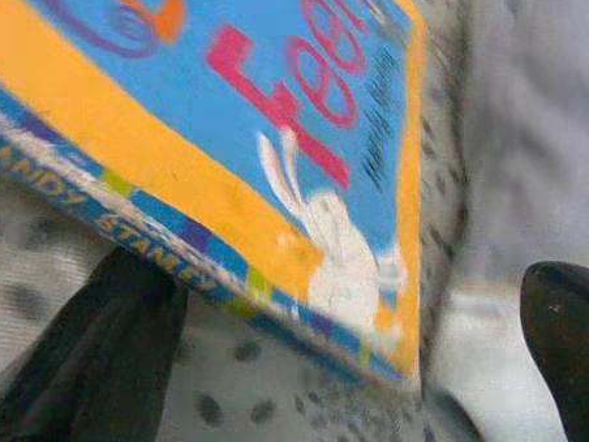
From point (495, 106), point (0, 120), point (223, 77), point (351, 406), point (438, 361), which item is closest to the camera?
point (0, 120)

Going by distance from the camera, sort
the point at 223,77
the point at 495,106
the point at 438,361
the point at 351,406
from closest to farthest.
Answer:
the point at 223,77, the point at 351,406, the point at 438,361, the point at 495,106

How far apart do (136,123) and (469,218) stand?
0.144 m

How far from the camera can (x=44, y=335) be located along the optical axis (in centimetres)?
6.9

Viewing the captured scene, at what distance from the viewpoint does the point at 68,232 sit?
9.7 cm

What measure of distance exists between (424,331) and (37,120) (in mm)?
134

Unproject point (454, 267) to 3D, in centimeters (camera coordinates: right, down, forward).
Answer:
(5.8, 1.7, 18.7)

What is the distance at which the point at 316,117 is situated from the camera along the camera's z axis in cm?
13.7

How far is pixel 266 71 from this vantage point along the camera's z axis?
12.6 cm

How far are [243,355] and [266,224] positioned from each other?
0.108ft

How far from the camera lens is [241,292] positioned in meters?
0.098

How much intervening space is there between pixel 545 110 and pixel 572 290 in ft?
0.410

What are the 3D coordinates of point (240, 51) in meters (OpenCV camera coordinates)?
(-0.012, -0.038, 0.120)

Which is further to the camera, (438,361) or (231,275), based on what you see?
(438,361)

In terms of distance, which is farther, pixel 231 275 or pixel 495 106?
pixel 495 106

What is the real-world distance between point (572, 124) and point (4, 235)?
171 mm

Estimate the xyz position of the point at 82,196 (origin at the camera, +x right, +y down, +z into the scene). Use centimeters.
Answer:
(-3.2, -0.4, 8.3)

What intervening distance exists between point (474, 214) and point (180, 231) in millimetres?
138

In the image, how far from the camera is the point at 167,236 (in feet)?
0.287

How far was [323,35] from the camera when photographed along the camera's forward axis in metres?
0.154

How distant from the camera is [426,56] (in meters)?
0.208

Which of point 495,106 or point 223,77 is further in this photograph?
point 495,106

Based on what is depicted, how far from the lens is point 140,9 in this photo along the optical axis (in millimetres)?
100
